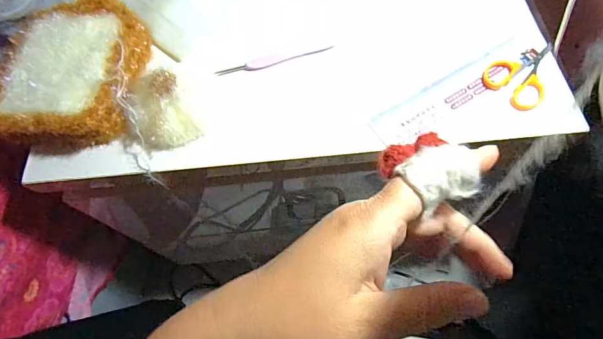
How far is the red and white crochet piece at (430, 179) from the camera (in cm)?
20.2
